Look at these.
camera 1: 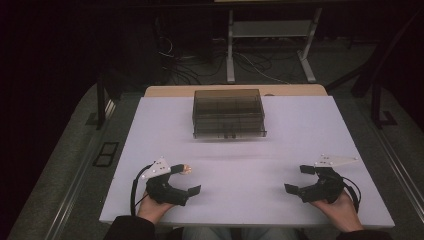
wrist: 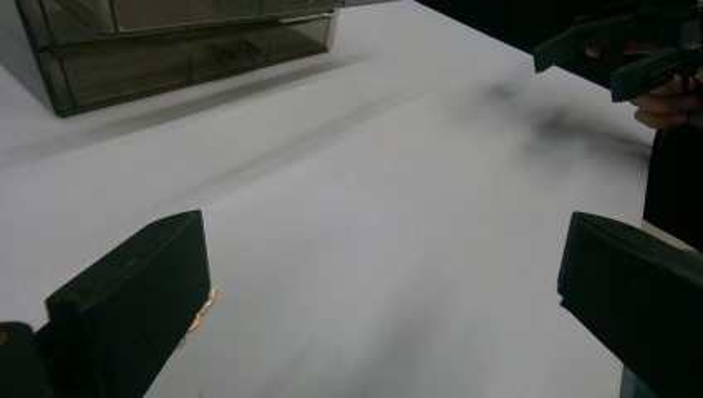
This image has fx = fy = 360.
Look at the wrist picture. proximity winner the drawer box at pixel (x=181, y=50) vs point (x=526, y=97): the drawer box at pixel (x=181, y=50)
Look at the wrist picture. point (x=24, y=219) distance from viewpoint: 0.15 m
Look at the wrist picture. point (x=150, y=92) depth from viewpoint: 0.23 m
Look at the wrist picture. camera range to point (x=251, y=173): 0.21 m
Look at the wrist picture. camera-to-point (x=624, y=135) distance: 0.39 m
